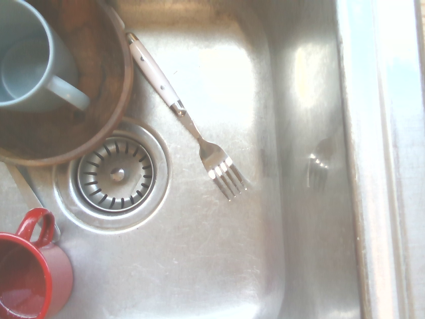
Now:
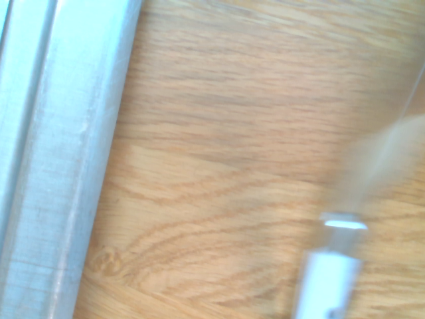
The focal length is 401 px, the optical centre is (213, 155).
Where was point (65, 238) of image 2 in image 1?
out of view
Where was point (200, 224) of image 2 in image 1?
out of view
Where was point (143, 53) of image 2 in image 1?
out of view
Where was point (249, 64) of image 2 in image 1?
out of view
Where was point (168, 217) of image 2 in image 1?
out of view
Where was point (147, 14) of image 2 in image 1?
out of view
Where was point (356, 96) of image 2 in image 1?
out of view
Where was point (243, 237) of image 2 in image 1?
out of view
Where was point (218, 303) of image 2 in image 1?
out of view
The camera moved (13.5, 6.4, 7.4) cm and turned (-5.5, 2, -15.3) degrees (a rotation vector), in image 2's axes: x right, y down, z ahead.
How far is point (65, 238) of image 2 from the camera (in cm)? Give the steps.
Match in image 1: out of view, so can't triangulate
Estimated depth ≈ 12.6 cm
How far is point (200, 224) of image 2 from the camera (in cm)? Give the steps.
Match in image 1: out of view, so can't triangulate
Estimated depth ≈ 13.9 cm
